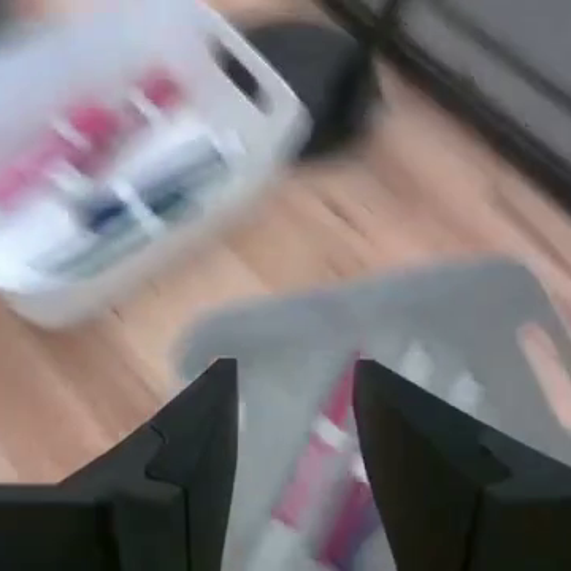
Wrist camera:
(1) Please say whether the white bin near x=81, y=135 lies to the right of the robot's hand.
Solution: no
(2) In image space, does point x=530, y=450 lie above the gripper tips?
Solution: no
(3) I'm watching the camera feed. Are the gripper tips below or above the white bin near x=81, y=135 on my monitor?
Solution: below
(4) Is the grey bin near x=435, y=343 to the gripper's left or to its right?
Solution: right
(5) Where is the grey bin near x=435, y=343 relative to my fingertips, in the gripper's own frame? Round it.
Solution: right 4 inches, then down 4 inches, then forward 8 inches
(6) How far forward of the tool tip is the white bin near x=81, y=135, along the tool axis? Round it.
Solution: about 10 inches
